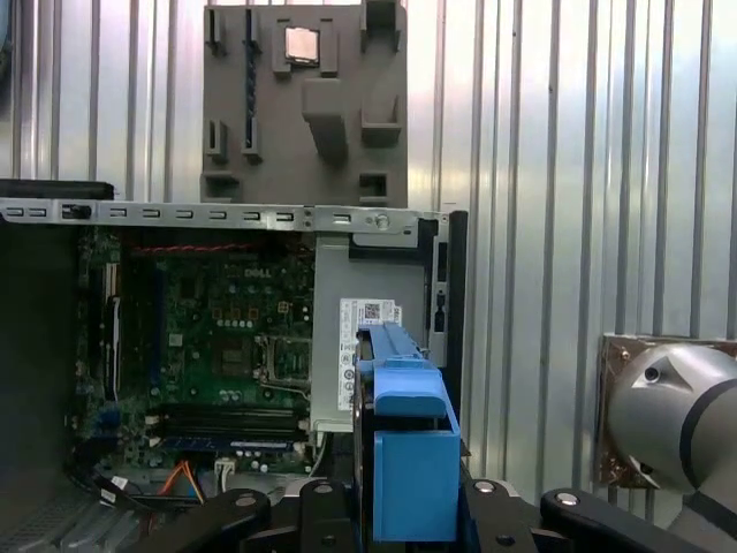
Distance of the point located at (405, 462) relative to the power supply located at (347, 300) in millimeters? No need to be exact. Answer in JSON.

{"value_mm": 209}

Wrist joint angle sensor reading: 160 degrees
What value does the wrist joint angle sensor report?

The wrist joint angle sensor reports 160 degrees.

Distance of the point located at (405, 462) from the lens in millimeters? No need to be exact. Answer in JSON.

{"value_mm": 111}

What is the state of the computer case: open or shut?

Open, with its interior exposed.

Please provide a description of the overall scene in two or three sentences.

A computer case with a green Dell motherboard inside lies on a ridged metal work surface, with a grey fixture holding a small square chip above it. A black robotic gripper at the bottom holds a blue plastic part in front of the case. A grey, rounded piece of equipment mounted on a plate is visible at the right.

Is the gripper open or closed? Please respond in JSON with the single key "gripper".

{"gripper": "closed"}

